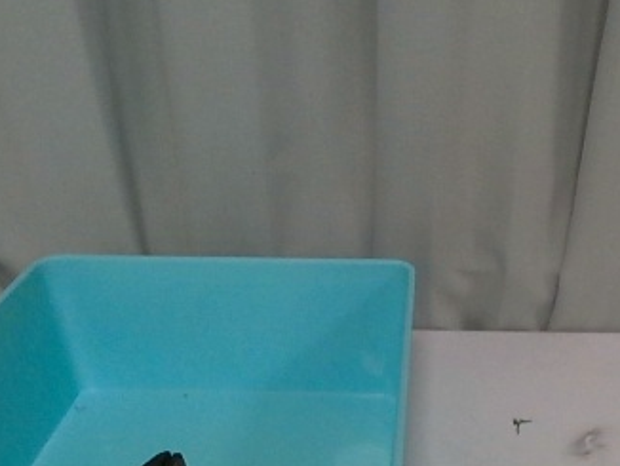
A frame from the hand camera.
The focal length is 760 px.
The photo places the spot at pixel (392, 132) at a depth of 0.489 m.
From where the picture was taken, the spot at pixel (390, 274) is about 0.468 m away.
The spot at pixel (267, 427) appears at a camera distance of 0.491 m.
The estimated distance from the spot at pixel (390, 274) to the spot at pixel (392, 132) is 0.092 m.
